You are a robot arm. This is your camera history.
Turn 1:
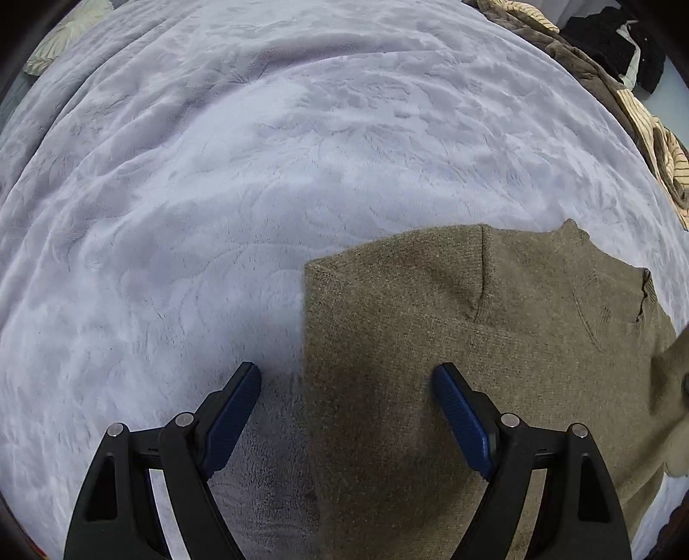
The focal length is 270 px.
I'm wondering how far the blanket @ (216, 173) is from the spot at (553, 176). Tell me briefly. About 25.4 centimeters.
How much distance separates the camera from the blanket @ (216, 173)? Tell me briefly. The blanket @ (216, 173) sits about 14.1 centimeters away.
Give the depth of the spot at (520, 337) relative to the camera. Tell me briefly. Roughly 11.6 centimeters from the viewpoint.
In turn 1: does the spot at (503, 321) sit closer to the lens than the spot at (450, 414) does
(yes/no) no
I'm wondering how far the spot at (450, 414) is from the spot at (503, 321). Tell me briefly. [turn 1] It's about 5.8 centimeters.
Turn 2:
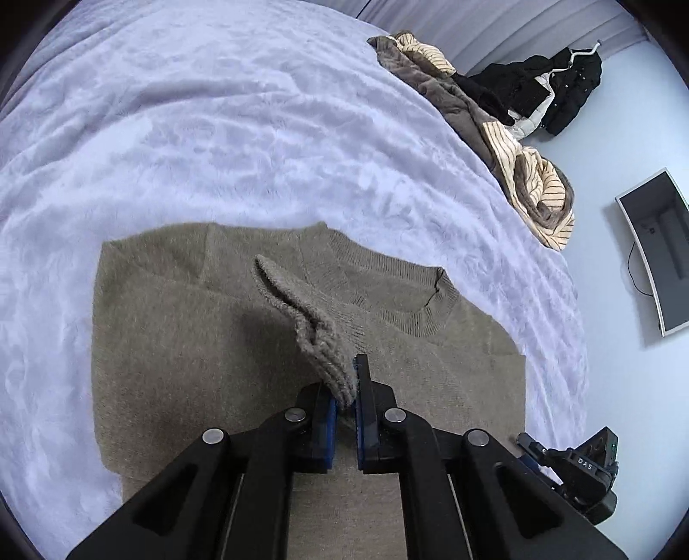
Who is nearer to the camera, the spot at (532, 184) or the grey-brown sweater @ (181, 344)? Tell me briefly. It looks like the grey-brown sweater @ (181, 344) is nearer.
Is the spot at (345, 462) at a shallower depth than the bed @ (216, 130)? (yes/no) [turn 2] yes
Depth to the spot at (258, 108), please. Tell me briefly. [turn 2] The spot at (258, 108) sits about 24.4 centimeters away.
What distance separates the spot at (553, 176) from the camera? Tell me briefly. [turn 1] About 15.4 centimeters from the camera.
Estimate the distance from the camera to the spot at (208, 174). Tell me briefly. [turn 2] Around 20.3 centimeters.
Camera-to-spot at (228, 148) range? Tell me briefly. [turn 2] 21.9 centimeters from the camera.
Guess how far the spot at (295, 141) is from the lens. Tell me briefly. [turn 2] It's 26.1 centimeters away.
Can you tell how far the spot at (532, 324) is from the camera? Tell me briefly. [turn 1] I'd say 11.9 centimeters.
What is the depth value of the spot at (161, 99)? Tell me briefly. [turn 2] I'd say 20.3 centimeters.
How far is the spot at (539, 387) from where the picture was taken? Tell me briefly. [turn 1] The camera is 10.9 centimeters from the spot at (539, 387).
